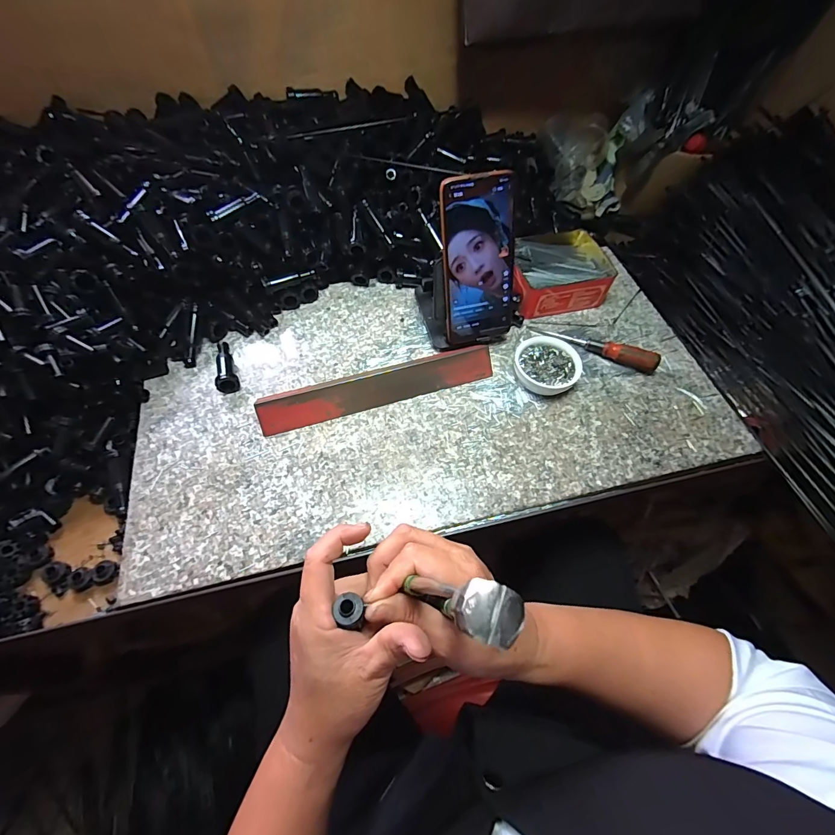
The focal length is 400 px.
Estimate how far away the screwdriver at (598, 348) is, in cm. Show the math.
Edge pixels: (532, 330), (659, 365)
Physical size across the line of sight ≈ 15.7 cm
Size in pixels = √((659 − 532)² + (365 − 330)²) = 132 px
Depth = focal length × physical size / size in pixels = 400 × 15.7 / 132 = 47.6 cm
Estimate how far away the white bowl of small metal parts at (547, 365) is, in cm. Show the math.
Edge pixels: (513, 366), (582, 366)
Physical size across the line of sight ≈ 7.8 cm
Size in pixels = 582 − 513 = 69 px
Depth = focal length × physical size / size in pixels = 400 × 7.8 / 69 = 45.2 cm
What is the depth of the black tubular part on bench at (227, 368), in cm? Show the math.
Edge pixels: (218, 342), (234, 393)
Physical size across the line of sight ≈ 5.9 cm
Size in pixels = √((234 − 218)² + (393 − 342)²) = 53 px
Depth = focal length × physical size / size in pixels = 400 × 5.9 / 53 = 44.5 cm
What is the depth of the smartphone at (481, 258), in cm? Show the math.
Edge pixels: (476, 173), (481, 341)
Physical size across the line of sight ≈ 17.7 cm
Size in pixels = √((481 − 476)² + (341 − 173)²) = 168 px
Depth = focal length × physical size / size in pixels = 400 × 17.7 / 168 = 42.1 cm
